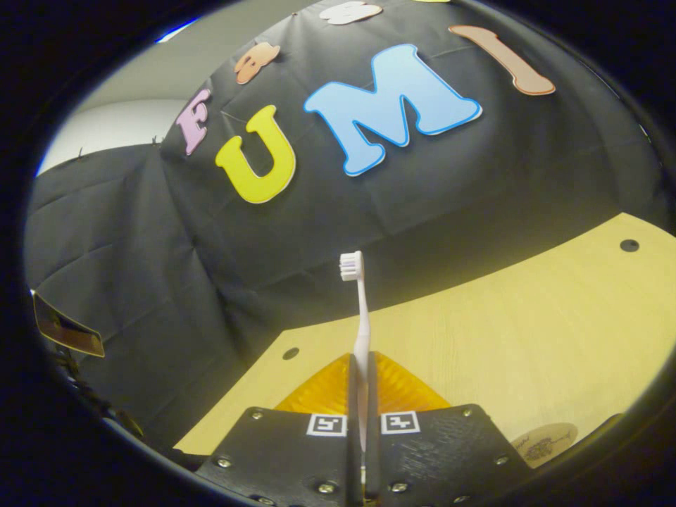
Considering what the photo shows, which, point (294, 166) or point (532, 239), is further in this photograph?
point (294, 166)

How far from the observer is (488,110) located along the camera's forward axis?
319mm

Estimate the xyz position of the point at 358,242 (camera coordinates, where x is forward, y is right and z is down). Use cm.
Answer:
(61.6, 5.4, -3.4)

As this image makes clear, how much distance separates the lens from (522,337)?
26.4 cm

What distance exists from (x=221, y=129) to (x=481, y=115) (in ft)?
2.624

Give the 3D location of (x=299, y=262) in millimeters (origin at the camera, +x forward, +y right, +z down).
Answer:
(725, -123, 31)

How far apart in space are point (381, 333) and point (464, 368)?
0.907 ft

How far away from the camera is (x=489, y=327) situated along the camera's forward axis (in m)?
0.344

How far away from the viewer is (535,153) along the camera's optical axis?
0.316m

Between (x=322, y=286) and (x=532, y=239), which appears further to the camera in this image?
(x=322, y=286)

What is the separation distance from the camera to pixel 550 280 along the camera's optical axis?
1.039 ft

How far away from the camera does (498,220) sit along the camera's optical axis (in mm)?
434

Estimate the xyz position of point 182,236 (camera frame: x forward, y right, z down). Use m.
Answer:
(0.920, -0.755, -0.095)

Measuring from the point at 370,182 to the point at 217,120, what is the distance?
0.652 meters

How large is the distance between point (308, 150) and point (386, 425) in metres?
0.633

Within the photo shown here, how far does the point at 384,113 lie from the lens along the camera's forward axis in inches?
16.96

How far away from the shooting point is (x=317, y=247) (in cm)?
67.2

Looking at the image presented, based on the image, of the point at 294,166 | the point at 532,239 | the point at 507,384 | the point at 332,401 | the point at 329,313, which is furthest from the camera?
the point at 329,313

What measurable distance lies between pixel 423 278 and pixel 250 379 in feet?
2.128

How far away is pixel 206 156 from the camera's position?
701mm

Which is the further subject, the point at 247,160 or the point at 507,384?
the point at 247,160

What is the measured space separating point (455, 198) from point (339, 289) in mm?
455

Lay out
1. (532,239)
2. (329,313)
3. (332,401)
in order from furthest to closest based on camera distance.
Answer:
(329,313)
(532,239)
(332,401)
